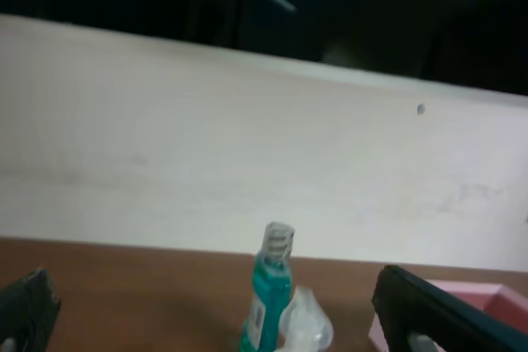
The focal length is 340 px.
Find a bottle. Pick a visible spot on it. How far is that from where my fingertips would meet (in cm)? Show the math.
Where the fingertips would meet: pixel (215, 285), depth ≈ 9.5 cm
Bottle: pixel (306, 327), depth ≈ 22.2 cm
Forward = object depth - fingertip depth = 22.2 - 9.5 = 12.7 cm
Right of the fingertips ≈ 5.9 cm
Down from the fingertips ≈ 7.3 cm
Straight-line distance = √(forward² + right² + down²) = √(12.7² + 5.9² + 7.3²) = 15.8 cm
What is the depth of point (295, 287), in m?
0.58
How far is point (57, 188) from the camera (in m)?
0.61
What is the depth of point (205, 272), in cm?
58.9
